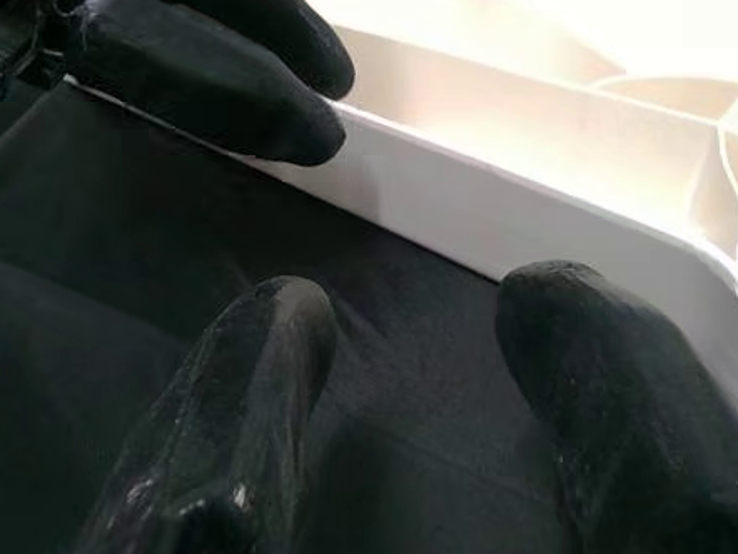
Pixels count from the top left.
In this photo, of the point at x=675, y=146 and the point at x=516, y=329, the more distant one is the point at x=675, y=146.
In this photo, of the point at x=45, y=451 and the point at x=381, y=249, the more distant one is the point at x=381, y=249.
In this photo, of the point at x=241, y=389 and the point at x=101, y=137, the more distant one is the point at x=101, y=137.
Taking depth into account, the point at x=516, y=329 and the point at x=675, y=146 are 3.2 inches apart.
